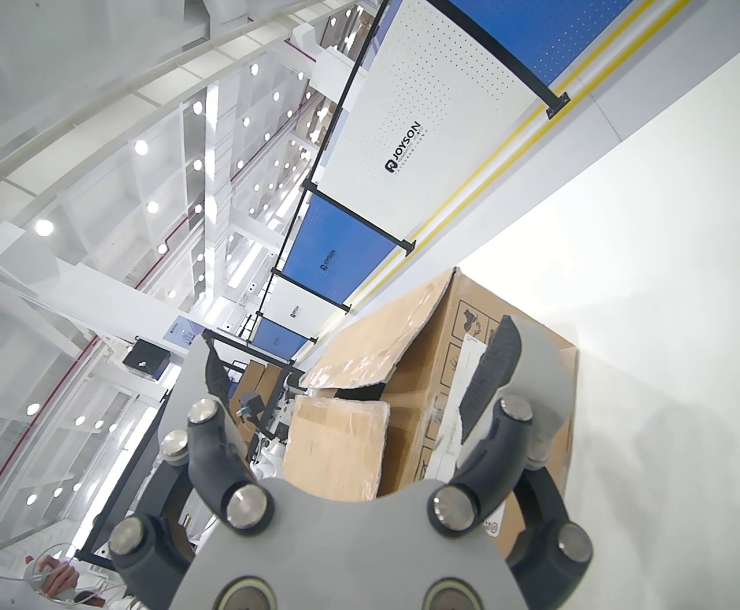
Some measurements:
Could you estimate how far the point at (144, 309) is from the camera?
About 345 cm from the camera.
What distance is the point at (635, 150) from the camera at?
It's about 29 cm away.
Relative to the camera, is the point at (436, 411) farther off than the point at (457, 91)? Yes or no?
no
Estimate the true distance between the point at (457, 91) and the point at (436, 411).
Just about 214 cm.
How far are the point at (635, 150) and the point at (439, 248) from each other?
197 cm or so.
I want to know how far the point at (144, 309) is from the point at (378, 283).
Estimated: 293 cm.
